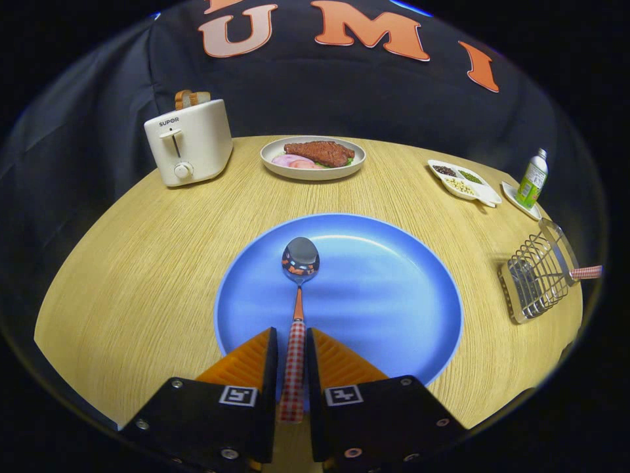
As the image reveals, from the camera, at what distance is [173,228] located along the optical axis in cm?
24.7

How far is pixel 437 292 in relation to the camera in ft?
0.56

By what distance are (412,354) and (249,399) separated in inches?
5.24

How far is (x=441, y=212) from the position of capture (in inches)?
11.25

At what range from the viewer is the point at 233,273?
0.17 meters

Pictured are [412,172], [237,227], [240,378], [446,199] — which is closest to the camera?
[240,378]

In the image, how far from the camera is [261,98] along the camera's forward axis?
52.9cm

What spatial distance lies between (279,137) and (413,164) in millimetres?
367

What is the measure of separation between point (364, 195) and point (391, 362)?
25.4 centimetres

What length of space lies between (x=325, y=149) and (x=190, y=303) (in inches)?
14.32

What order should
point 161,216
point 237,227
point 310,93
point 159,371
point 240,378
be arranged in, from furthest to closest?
point 310,93 → point 161,216 → point 237,227 → point 159,371 → point 240,378

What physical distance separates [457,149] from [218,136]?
2.337 feet

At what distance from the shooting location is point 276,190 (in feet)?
1.04

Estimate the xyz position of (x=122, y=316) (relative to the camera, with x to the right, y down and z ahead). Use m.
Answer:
(-0.197, 0.094, 0.139)

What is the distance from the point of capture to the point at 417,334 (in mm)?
145

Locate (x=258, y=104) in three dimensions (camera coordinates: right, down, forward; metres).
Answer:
(-0.163, -0.486, 0.547)

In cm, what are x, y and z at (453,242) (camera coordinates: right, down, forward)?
(17.9, 0.7, 23.6)

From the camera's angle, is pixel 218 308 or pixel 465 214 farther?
pixel 465 214

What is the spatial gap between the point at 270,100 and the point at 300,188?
470 mm

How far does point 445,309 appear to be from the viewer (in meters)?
0.15

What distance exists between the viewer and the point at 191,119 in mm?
241

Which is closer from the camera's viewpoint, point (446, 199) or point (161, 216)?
point (161, 216)

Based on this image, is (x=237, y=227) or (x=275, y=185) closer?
(x=237, y=227)
